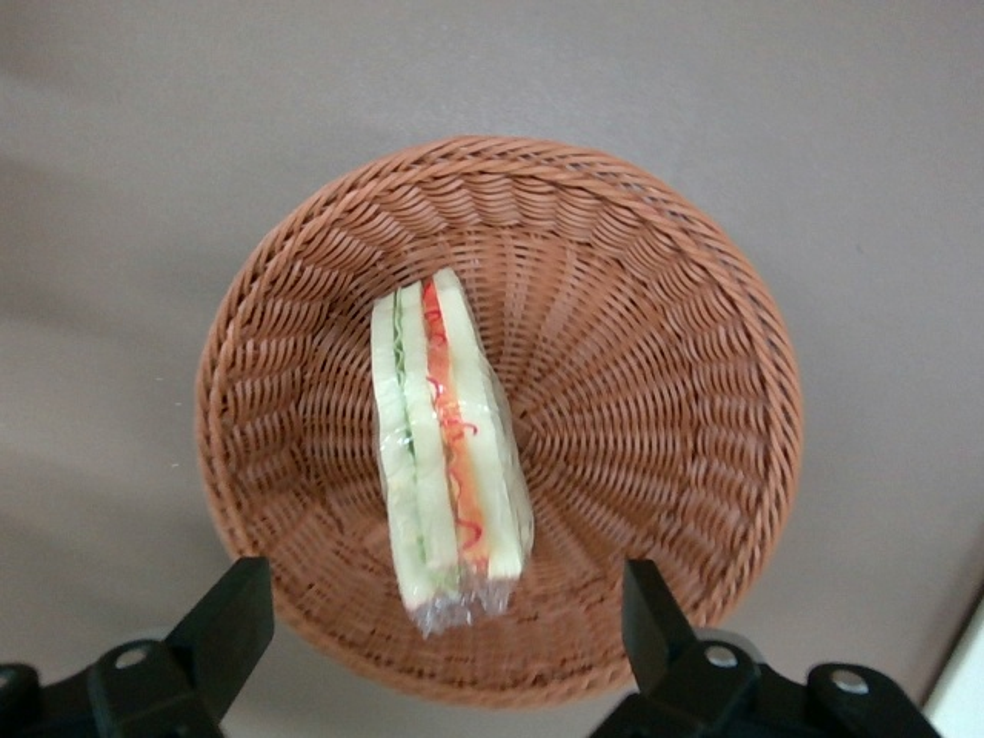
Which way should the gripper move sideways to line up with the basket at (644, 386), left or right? right
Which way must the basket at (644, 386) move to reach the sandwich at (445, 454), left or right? left
